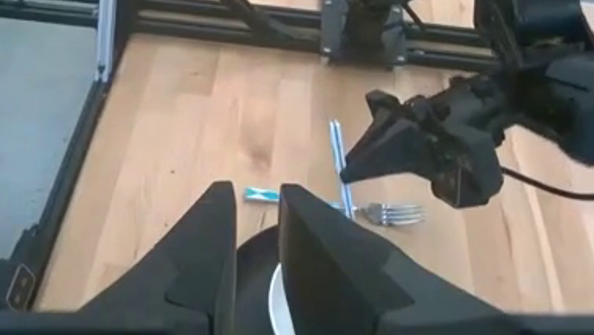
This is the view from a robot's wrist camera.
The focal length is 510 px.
Need depth of the surface at (x=531, y=207) from the camera. [cm] Don't use digits.
Sixty-nine centimetres
need distance the surface at (x=531, y=207) to the surface at (x=417, y=218)
[cm] Don't use digits.
Fifteen centimetres
please estimate depth for the surface at (x=312, y=269)
[cm] Don't use digits.
Eight centimetres
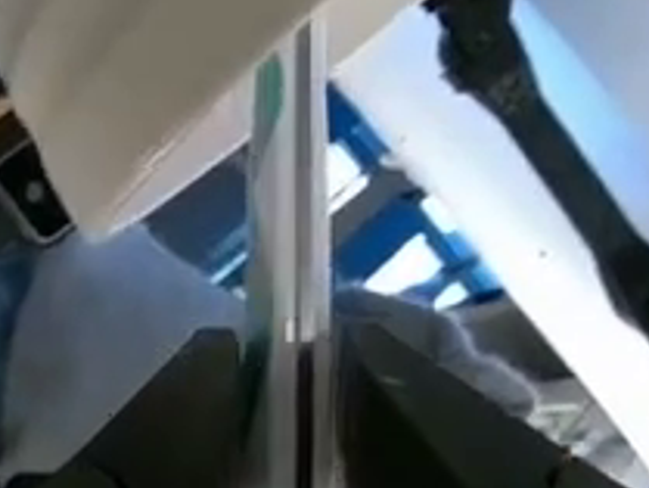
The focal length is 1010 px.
Need depth of the surface at (x=489, y=427) from the camera. [cm] Don't use digits.
Eight centimetres
need distance the surface at (x=274, y=110) to the surface at (x=489, y=427)
[cm] Don't use digits.
Four centimetres
please estimate depth for the surface at (x=585, y=467)
[cm] Don't use digits.
Seven centimetres
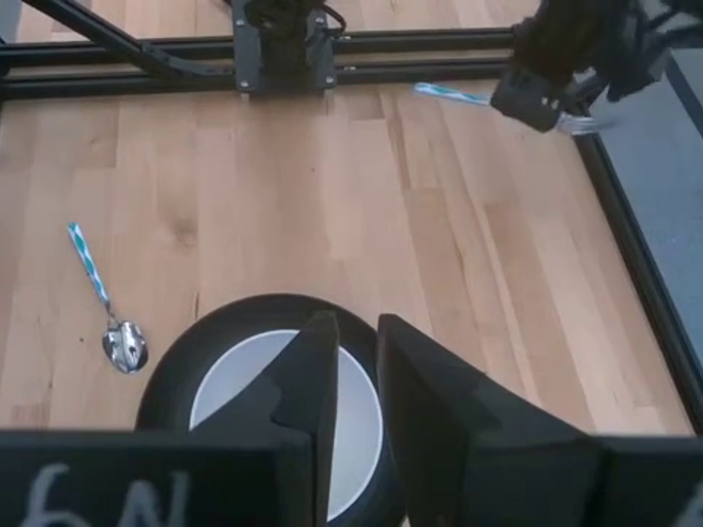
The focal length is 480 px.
Need depth of the surface at (x=166, y=318) from the camera. [cm] Don't use digits.
Forty-seven centimetres
need distance the surface at (x=164, y=215) to the surface at (x=166, y=318)
[cm] Don't use digits.
Twelve centimetres
please estimate depth for the surface at (x=491, y=72)
[cm] Don't use digits.
Sixty-seven centimetres
